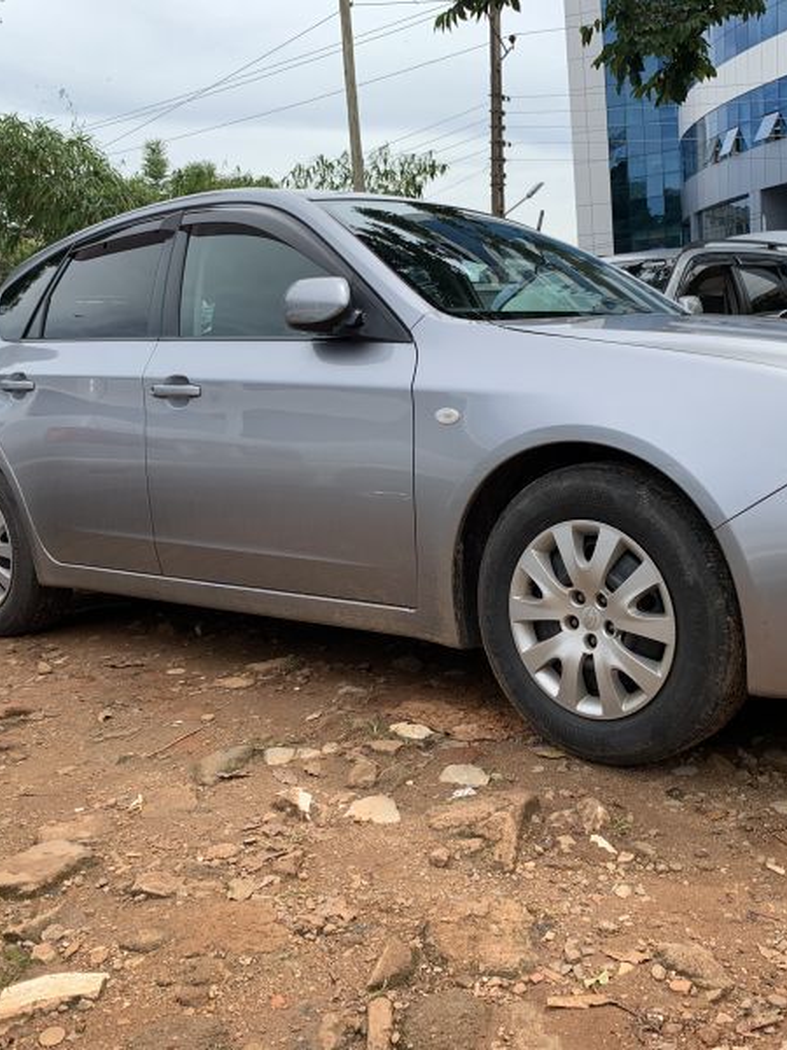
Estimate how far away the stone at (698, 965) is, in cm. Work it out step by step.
Edges: (657, 945), (731, 985)
Actual size ≈ 15.1 cm
Size in the image = sqrt((731 - 657)^2 + (985 - 945)^2) = 84 px
Focal length ≈ 1140 px
Depth = focal length * actual size / size in the image = 1140 * 15.1 / 84 = 204.9 cm
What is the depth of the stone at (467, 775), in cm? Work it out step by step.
Edges: (439, 774), (489, 778)
Actual size ≈ 12.6 cm
Size in the image = sqrt((489 - 439)^2 + (778 - 774)^2) = 50 px
Depth = focal length * actual size / size in the image = 1140 * 12.6 / 50 = 287.3 cm
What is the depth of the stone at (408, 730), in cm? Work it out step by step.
Edges: (388, 728), (433, 734)
Actual size ≈ 12.8 cm
Size in the image = sqrt((433 - 388)^2 + (734 - 728)^2) = 45 px
Depth = focal length * actual size / size in the image = 1140 * 12.8 / 45 = 324.3 cm
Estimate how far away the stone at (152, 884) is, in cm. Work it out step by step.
Edges: (133, 883), (181, 886)
Actual size ≈ 10.3 cm
Size in the image = sqrt((181 - 133)^2 + (886 - 883)^2) = 48 px
Depth = focal length * actual size / size in the image = 1140 * 10.3 / 48 = 244.6 cm
